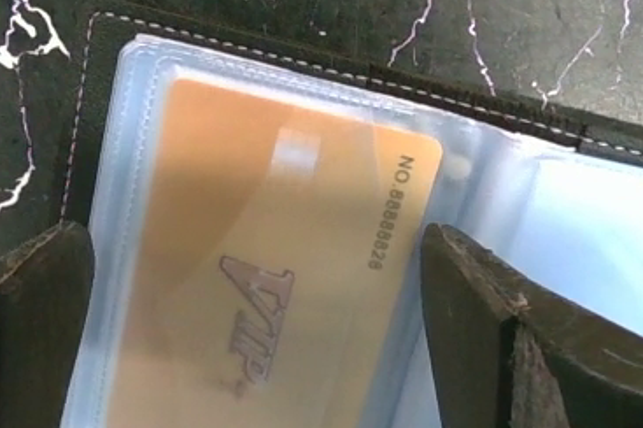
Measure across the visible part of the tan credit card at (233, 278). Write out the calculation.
Real size: about 5.6 cm
Endpoints: (136, 255), (392, 317)
Size in the image = sqrt((392 - 136)^2 + (317 - 255)^2) = 263 px
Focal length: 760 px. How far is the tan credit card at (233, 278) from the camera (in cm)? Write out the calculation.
Depth = focal length * real size / size in the image = 760 * 5.6 / 263 = 16.2 cm
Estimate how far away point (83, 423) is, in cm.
17.5
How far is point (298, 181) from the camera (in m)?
0.153
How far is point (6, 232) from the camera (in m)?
0.172
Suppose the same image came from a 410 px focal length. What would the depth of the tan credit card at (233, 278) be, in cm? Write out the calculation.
Depth = focal length * real size / size in the image = 410 * 5.6 / 263 = 8.7 cm
